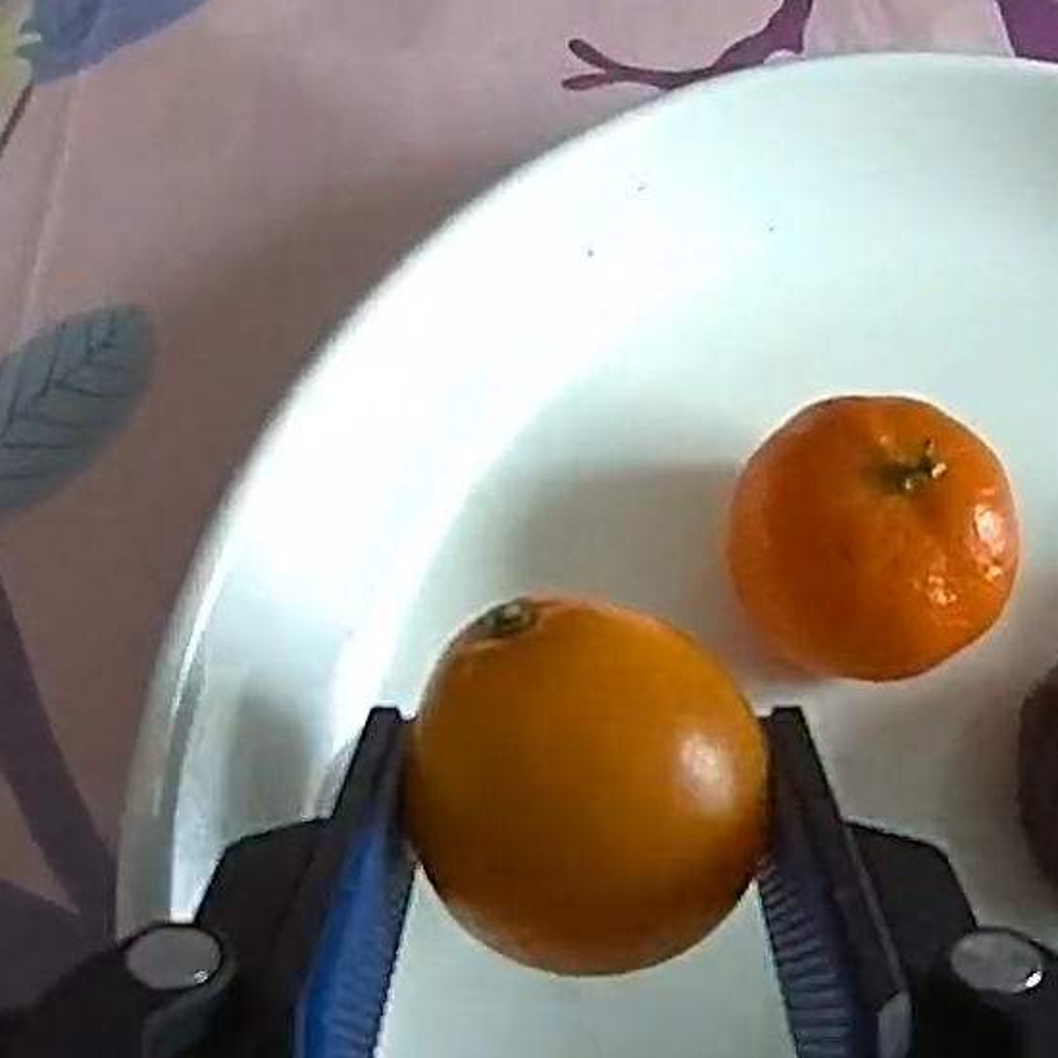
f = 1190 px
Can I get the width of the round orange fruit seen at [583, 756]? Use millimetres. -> 34 mm.
